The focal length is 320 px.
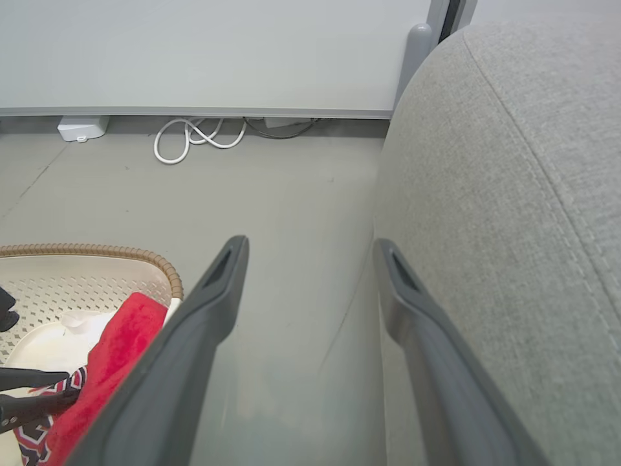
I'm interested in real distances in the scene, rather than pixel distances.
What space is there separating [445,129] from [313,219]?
362mm

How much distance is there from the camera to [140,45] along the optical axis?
21.73 inches

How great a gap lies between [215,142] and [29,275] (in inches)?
17.21

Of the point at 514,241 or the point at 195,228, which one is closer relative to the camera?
the point at 514,241

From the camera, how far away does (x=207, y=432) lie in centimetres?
36.3

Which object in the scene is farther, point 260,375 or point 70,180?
point 70,180

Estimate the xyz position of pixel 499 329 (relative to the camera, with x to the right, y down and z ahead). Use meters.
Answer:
(0.080, 0.041, 0.131)

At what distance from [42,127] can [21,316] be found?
0.57 m

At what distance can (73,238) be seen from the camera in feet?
1.75

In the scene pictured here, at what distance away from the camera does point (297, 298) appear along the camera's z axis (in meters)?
0.47

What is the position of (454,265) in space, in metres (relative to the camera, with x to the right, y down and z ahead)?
(0.078, 0.018, 0.170)

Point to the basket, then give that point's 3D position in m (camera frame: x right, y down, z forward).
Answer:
[63, 248], at (-0.262, 0.017, 0.329)

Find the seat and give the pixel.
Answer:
[581,193]

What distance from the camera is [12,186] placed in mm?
612

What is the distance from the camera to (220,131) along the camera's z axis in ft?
2.36

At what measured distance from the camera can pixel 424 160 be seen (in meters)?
0.23

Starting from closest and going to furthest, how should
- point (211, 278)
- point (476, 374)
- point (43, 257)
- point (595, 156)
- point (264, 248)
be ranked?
point (476, 374) < point (211, 278) < point (595, 156) < point (43, 257) < point (264, 248)

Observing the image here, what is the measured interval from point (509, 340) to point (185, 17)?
63.2 centimetres

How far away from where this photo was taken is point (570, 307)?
111 millimetres
